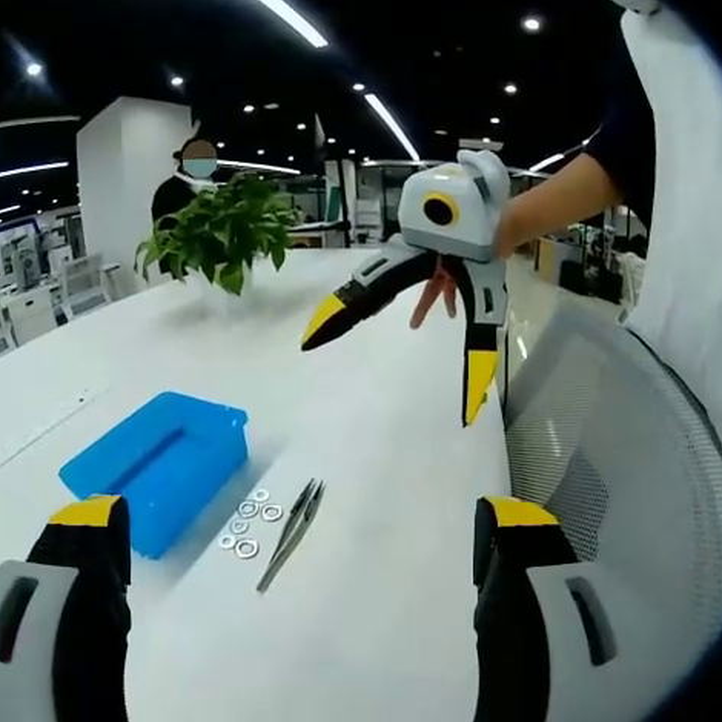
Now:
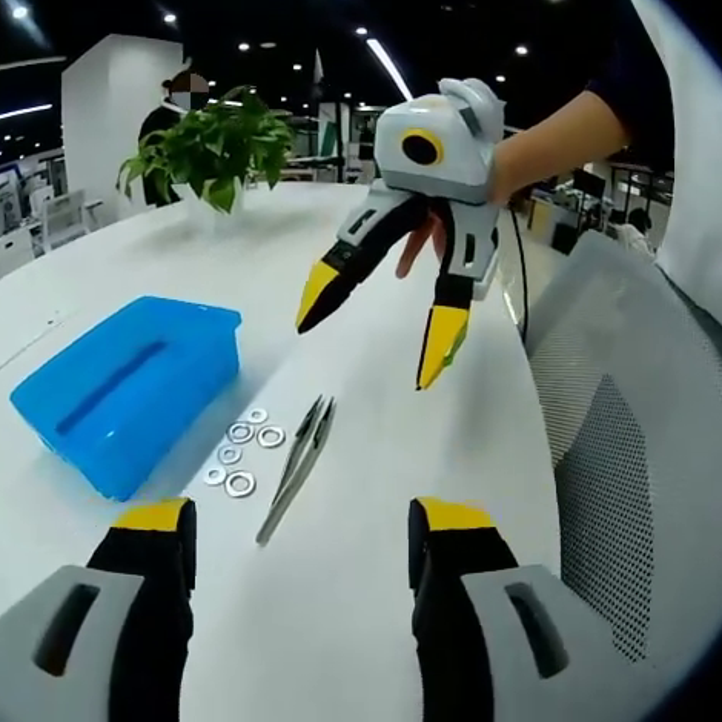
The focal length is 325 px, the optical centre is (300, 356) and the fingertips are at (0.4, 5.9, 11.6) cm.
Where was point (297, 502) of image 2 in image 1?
[290, 561]
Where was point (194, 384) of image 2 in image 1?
[211, 468]
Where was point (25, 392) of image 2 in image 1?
[71, 470]
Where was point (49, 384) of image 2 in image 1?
[92, 464]
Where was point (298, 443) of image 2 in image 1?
[292, 517]
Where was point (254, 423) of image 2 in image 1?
[258, 501]
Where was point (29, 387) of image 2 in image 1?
[75, 467]
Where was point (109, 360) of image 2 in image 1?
[141, 444]
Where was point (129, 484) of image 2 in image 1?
[160, 546]
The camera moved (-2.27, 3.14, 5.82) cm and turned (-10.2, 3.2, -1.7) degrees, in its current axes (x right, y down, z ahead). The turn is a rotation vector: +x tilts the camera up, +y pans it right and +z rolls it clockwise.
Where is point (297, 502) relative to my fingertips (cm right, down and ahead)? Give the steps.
In image 1: (290, 561)
Lens distortion: too large to triangulate
Depth by eye ~ 17.3 cm
Right of the camera ~ -0.2 cm
Down from the camera ~ 8.4 cm
Offset = (right, down, depth) - fingertips = (-0.2, 8.4, 17.3) - (0.4, 5.9, 11.6) = (-0.6, 2.5, 5.7) cm
Between the fingers? no
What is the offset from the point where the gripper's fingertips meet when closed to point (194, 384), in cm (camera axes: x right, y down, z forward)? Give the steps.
In image 1: (211, 468)
Lens distortion: too large to triangulate
Depth by eye ~ 21.7 cm
Right of the camera ~ -7.4 cm
Down from the camera ~ 2.0 cm
Offset = (right, down, depth) - fingertips = (-7.4, 2.0, 21.7) - (0.4, 5.9, 11.6) = (-7.8, -3.9, 10.1) cm
Between the fingers? no
